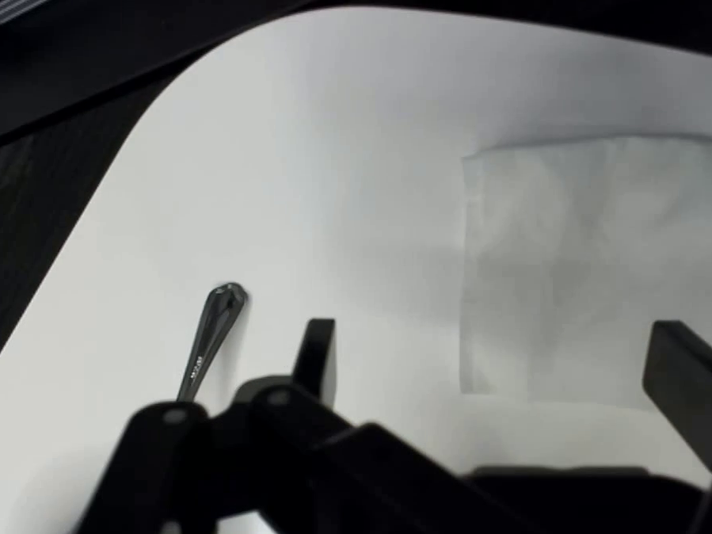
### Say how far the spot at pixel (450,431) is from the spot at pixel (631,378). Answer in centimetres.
Just about 8.2 centimetres.

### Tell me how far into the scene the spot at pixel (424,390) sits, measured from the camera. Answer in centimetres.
Somewhere near 26.8 centimetres.

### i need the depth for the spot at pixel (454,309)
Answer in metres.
0.260 metres from the camera.

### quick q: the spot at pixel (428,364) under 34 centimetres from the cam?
Yes.

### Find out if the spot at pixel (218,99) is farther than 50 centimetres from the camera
No.

